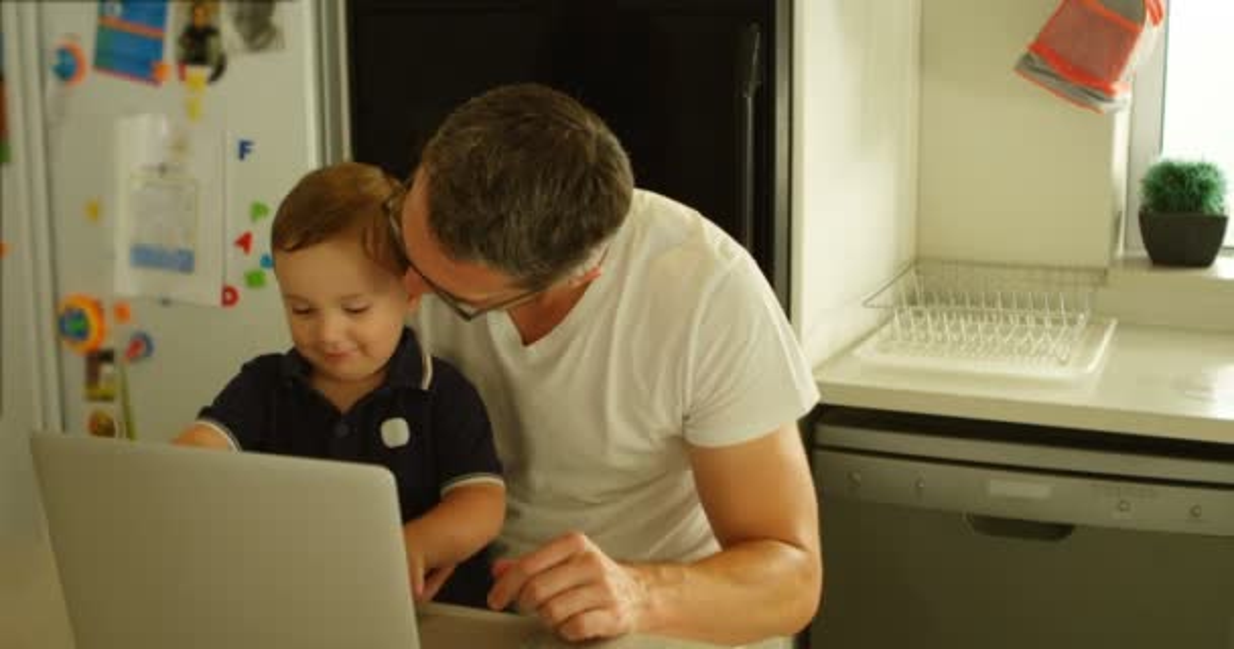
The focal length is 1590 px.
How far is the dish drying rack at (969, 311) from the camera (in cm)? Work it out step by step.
Edges: (867, 306), (1117, 321)
True size ≈ 37.5 cm
Size in pixels = sqrt((1117 - 867)^2 + (321 - 306)^2) = 250 px
Depth = focal length * true size / size in pixels = 1590 * 37.5 / 250 = 238.5 cm
